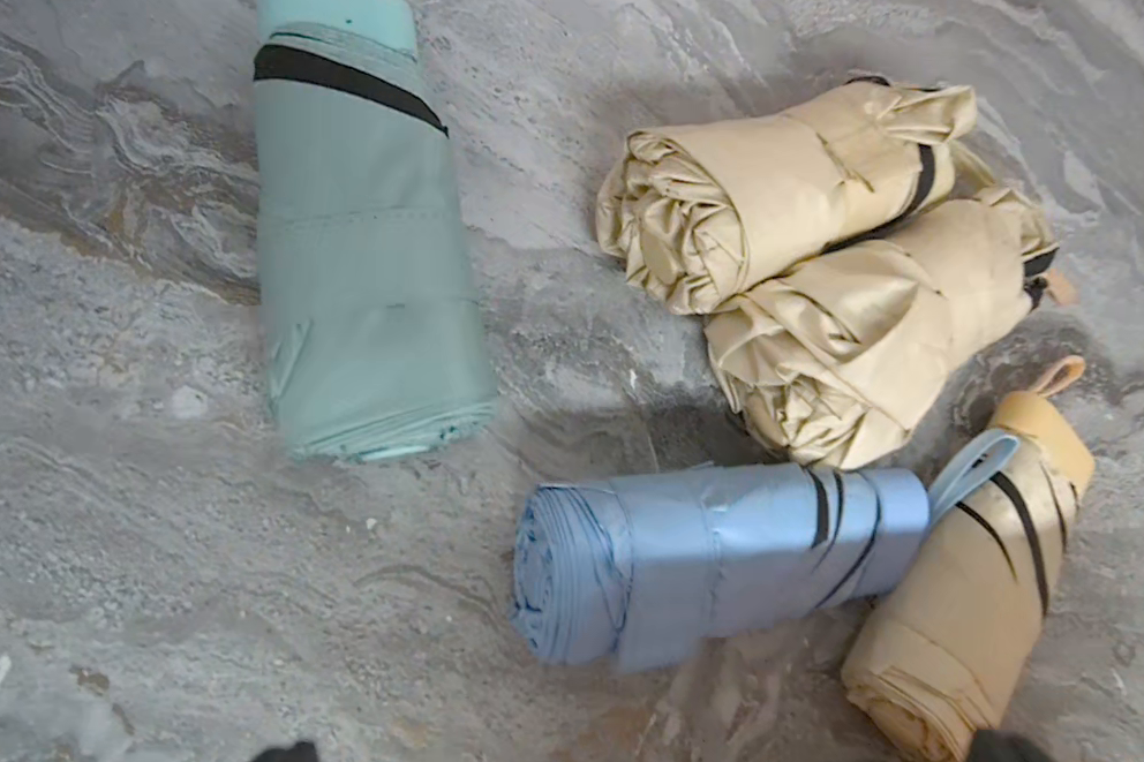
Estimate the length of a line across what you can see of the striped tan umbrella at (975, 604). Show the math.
True size ~ 15.3 cm
Edges: (889, 742), (1079, 439)
Size in the image = sqrt((1079 - 889)**2 + (742 - 439)**2) = 358 px
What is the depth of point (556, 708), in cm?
27.7
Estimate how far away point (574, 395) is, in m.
0.302
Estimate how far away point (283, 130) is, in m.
0.250
